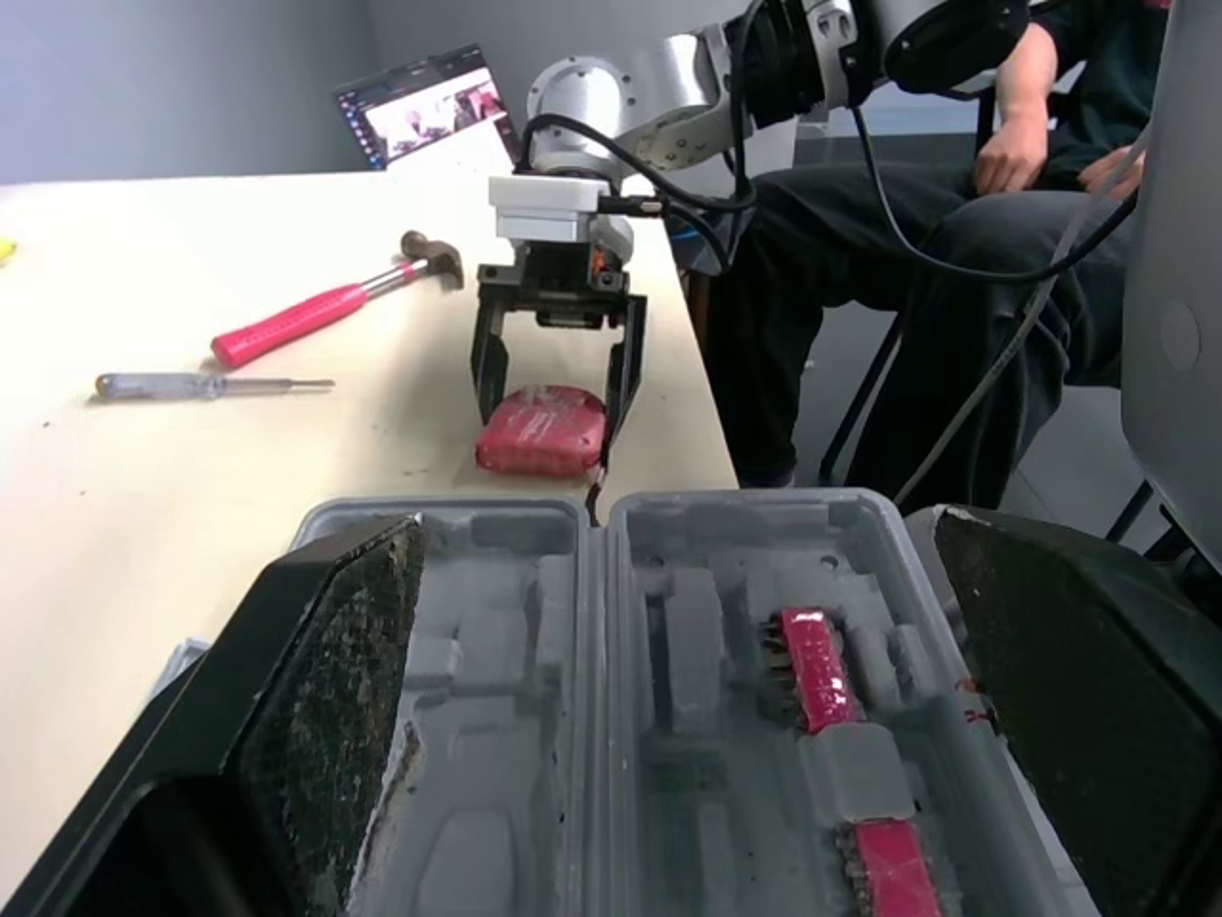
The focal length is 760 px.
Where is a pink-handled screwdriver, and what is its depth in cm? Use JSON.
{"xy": [243, 344], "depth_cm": 43.3}
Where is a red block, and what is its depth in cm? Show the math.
Position in the image: (545, 430)
Opposite edges: (484, 431), (604, 431)
Size in the image = 604 − 484 = 120 px
Physical size ≈ 5.6 cm
Distance from the camera = focal length × physical size / size in the image = 760 × 5.6 / 120 = 35.5 cm
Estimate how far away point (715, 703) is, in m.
0.24
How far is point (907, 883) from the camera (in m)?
0.19
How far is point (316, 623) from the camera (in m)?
0.07
